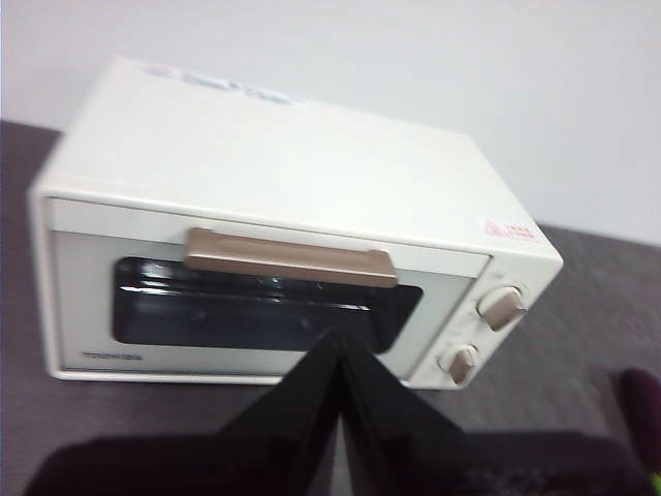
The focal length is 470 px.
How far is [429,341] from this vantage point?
411mm

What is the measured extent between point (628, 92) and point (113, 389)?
2.550ft

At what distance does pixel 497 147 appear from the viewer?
745 mm

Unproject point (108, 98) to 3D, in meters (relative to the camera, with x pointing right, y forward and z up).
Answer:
(-0.170, 0.350, 0.111)

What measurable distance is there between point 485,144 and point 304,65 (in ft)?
1.014

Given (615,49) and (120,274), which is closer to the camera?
(120,274)

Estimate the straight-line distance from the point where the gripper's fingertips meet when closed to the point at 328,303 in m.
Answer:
0.241

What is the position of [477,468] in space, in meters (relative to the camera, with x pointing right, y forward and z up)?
(0.015, 0.052, -0.024)

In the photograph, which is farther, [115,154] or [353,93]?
[353,93]

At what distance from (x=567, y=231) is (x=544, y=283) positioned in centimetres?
56.8

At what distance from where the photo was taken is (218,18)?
0.585 m

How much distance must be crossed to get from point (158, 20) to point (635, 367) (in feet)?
2.482

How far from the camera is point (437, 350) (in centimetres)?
41.6

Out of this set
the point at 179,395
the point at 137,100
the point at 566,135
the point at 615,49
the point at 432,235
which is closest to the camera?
the point at 432,235

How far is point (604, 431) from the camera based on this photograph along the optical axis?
20.47 inches

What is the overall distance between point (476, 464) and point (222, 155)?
308 millimetres

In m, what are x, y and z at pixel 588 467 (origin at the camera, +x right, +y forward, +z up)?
(0.027, 0.052, -0.024)

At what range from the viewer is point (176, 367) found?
382mm

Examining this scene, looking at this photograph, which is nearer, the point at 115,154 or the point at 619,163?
the point at 115,154

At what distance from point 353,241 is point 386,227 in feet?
0.087

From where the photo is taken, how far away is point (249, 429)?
8.0cm

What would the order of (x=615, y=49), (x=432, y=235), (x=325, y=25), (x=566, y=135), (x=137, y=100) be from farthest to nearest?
(x=566, y=135) → (x=615, y=49) → (x=325, y=25) → (x=137, y=100) → (x=432, y=235)

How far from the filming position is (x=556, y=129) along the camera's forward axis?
732 millimetres

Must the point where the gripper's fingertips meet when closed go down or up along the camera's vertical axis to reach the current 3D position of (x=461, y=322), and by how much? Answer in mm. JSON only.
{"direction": "down", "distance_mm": 32}

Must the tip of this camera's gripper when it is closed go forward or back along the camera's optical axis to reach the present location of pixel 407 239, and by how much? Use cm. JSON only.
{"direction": "forward", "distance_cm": 19.6}

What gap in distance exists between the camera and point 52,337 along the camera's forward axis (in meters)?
0.334

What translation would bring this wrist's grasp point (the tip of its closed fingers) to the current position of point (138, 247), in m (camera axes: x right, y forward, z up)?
(-0.126, 0.172, 0.030)
